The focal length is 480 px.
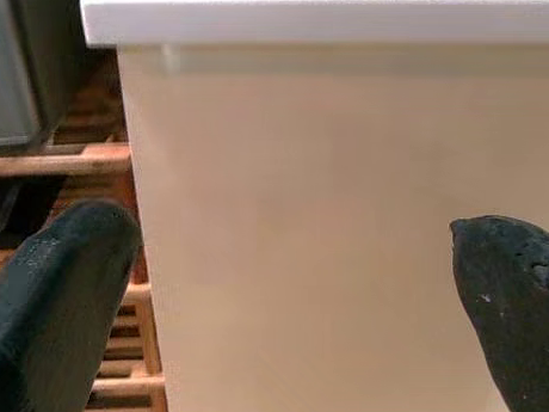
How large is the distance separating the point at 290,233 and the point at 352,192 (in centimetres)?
7.6

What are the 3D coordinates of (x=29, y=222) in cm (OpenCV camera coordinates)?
(-33.3, 2.3, 64.4)

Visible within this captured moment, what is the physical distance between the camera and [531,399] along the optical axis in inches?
3.12

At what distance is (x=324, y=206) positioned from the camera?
48.3 centimetres

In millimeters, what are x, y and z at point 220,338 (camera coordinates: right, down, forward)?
(-65, 158, 585)

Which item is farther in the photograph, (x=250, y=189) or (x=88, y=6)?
(x=250, y=189)

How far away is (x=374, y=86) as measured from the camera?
0.416m

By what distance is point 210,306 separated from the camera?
0.549 metres

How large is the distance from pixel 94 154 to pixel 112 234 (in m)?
0.416

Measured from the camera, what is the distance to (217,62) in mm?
389

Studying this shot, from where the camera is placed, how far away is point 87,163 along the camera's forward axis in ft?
1.547

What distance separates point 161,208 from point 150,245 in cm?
4.8

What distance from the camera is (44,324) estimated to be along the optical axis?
63mm

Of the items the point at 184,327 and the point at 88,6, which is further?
the point at 184,327

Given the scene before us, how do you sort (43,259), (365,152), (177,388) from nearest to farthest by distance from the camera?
(43,259) → (365,152) → (177,388)

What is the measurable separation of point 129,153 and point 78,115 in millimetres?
115

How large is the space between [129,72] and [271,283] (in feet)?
0.887

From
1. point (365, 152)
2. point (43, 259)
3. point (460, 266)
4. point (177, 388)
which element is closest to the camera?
point (43, 259)

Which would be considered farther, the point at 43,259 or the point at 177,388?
the point at 177,388

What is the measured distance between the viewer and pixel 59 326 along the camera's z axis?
67 mm

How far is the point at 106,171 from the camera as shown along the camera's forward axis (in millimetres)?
484

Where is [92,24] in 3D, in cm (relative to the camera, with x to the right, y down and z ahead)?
(-13.9, -13.9, 35.8)

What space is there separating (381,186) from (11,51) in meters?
0.368
